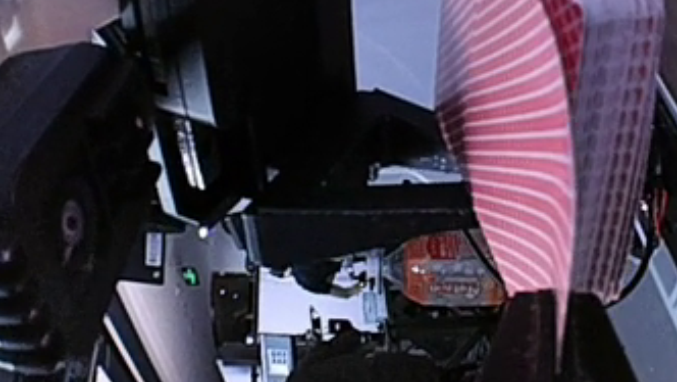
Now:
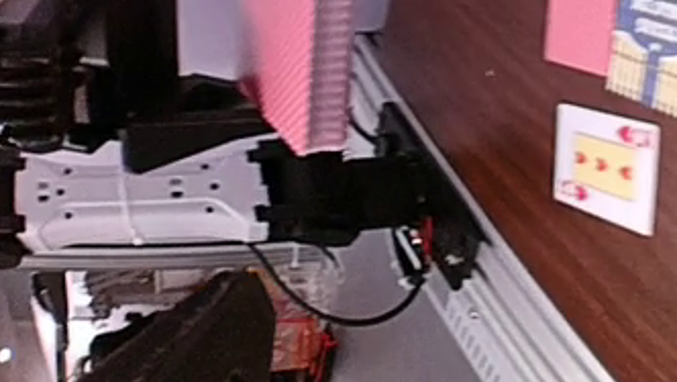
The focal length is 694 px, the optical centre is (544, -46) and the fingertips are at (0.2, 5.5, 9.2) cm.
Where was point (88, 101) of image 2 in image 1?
[202, 159]
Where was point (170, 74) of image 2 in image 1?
[343, 90]
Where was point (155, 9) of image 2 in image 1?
[314, 7]
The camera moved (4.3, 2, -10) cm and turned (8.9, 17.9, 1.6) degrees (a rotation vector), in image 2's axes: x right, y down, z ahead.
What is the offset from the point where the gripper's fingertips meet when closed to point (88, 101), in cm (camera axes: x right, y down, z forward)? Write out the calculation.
In image 1: (202, 159)
Lens distortion: large, but it has little effect on this depth
With the camera's turn undone = (202, 159) rotated by (-8.9, -17.9, -1.6) degrees = (-162, 374)
Parallax in y = 374 - 101 = 273 px
Pixels from centre = 374 - (-46) = 420 px
Depth = (focal length * move down - pixels from centre * move ahead) / parallax = (694 * 2 - 420 * (-10)) / 273 = (1388 - (-4200)) / 273 = 5588 / 273 = 20.5 cm
Right of the camera ~ -16.1 cm
Down from the camera ~ 5.2 cm
From the fingertips = (right, down, depth) - fingertips = (-16.1, 5.2, 20.5) - (0.2, 5.5, 9.2) = (-16.3, -0.3, 11.3) cm
Between the fingers? no
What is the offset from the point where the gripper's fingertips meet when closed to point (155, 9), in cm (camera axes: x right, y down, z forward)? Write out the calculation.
In image 1: (314, 7)
Lens distortion: large, but it has little effect on this depth
With the camera's turn undone = (314, 7) rotated by (-8.9, -17.9, -1.6) degrees = (27, 150)
Parallax in y = 150 - 9 = 141 px
Pixels from centre = 150 - (-46) = 196 px
Depth = (focal length * move down - pixels from centre * move ahead) / parallax = (694 * 2 - 196 * (-10)) / 141 = (1388 - (-1960)) / 141 = 3348 / 141 = 23.7 cm
Right of the camera ~ -14.9 cm
Down from the camera ~ 2.1 cm
From the fingertips = (right, down, depth) - fingertips = (-14.9, 2.1, 23.7) - (0.2, 5.5, 9.2) = (-15.1, -3.4, 14.5) cm
Between the fingers? no
